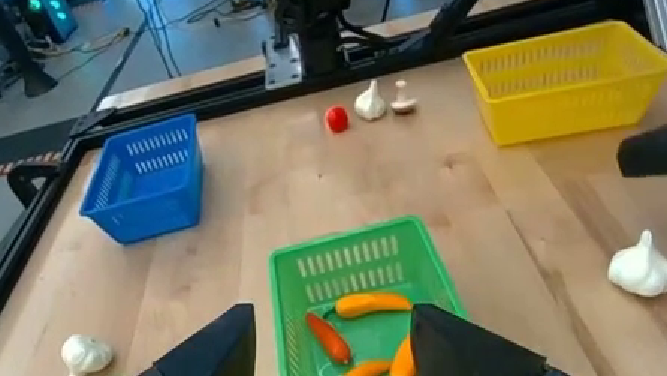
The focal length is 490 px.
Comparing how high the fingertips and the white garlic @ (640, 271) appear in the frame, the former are lower.
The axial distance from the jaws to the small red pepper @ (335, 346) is 19.9 centimetres.
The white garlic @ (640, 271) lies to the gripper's right.
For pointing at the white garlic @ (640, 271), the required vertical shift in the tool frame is down.
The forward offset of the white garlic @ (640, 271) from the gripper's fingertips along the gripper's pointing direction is 18.8 centimetres.
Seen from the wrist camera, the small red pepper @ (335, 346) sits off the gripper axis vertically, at 12.4 centimetres down.
